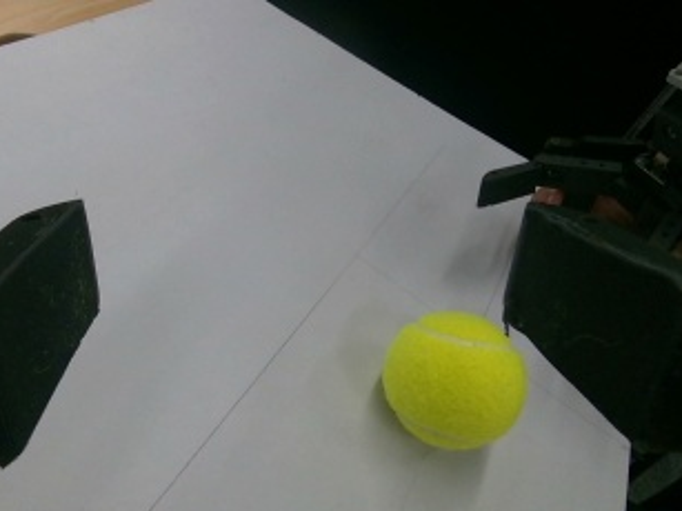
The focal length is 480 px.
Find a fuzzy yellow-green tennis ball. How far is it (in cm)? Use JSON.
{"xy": [456, 369], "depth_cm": 21.4}
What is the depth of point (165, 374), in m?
0.236
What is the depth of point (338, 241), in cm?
33.1
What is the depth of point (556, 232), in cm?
8.3
